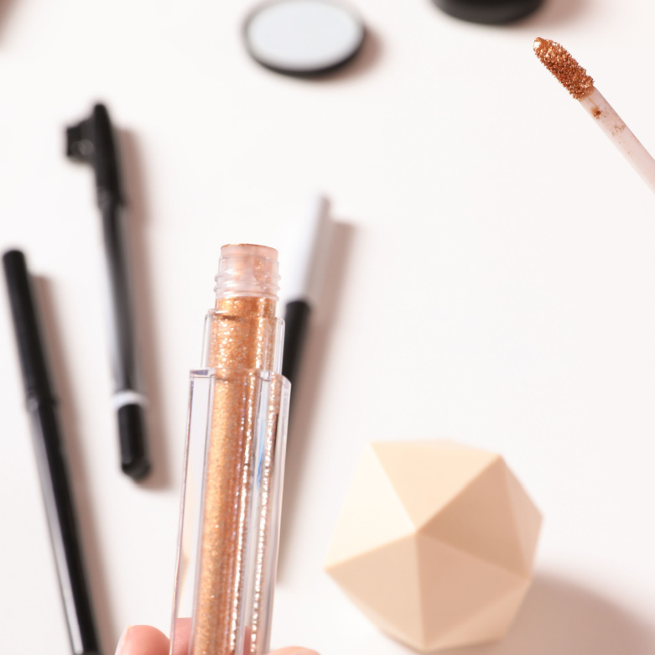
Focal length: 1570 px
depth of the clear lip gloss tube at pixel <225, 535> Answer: About 26.4 cm from the camera.
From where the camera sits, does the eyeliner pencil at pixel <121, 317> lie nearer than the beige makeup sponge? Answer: Nope.
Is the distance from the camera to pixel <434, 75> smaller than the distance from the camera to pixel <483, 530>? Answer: Nope.
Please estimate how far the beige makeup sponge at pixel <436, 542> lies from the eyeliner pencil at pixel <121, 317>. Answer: About 11.7 cm apart.
